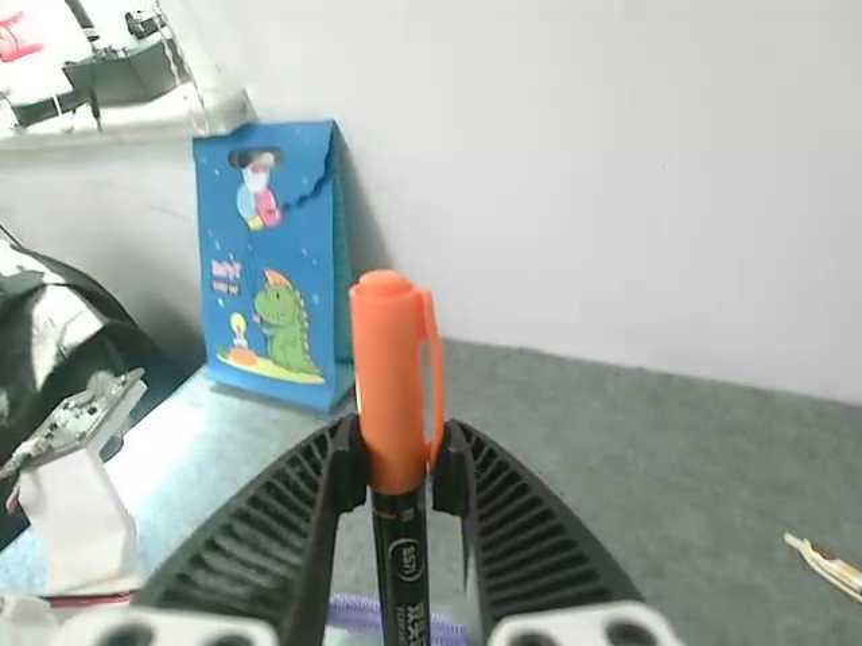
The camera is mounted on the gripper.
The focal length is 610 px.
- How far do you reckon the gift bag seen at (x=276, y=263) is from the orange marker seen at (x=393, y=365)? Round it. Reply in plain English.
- Measured in 3D, the distance from the gift bag seen at (x=276, y=263) to the orange marker seen at (x=393, y=365) is 52 cm.
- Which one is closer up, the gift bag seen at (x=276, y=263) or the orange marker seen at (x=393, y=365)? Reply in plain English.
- Between the gift bag seen at (x=276, y=263) and the orange marker seen at (x=393, y=365), the one closer to the camera is the orange marker.
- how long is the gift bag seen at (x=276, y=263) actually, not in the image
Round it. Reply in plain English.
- The overall length of the gift bag seen at (x=276, y=263) works out to 28 cm.
